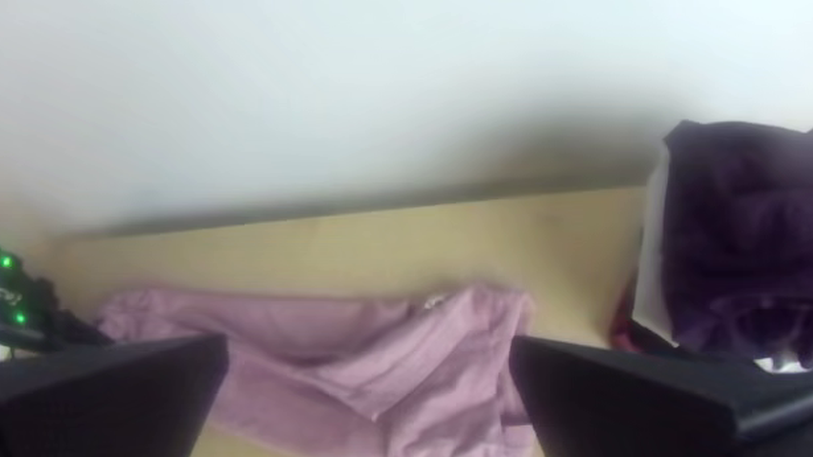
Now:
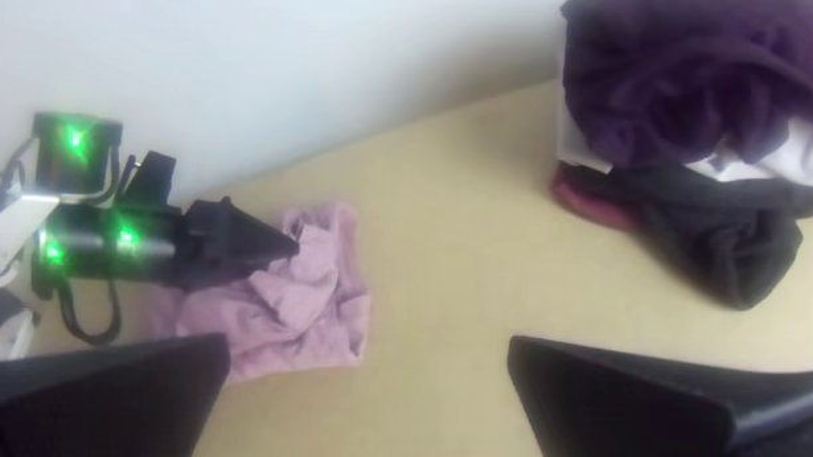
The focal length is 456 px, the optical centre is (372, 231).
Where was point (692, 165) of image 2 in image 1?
[756, 360]
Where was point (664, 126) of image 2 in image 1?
[746, 328]
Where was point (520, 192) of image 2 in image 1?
[575, 326]
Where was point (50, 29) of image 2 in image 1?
[75, 10]
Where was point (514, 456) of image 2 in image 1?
out of view
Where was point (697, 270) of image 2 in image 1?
hidden
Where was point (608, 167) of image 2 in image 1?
[676, 343]
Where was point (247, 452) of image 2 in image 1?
out of view
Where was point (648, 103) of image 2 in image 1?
[743, 313]
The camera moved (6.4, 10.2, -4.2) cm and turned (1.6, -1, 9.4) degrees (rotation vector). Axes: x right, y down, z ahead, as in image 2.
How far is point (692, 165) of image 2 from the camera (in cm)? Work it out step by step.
In image 1: (756, 360)
Lens distortion: too large to triangulate
Estimated depth: about 27.4 cm
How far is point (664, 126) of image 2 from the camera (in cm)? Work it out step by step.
In image 1: (746, 328)
Lens distortion: too large to triangulate
Estimated depth: about 26.6 cm
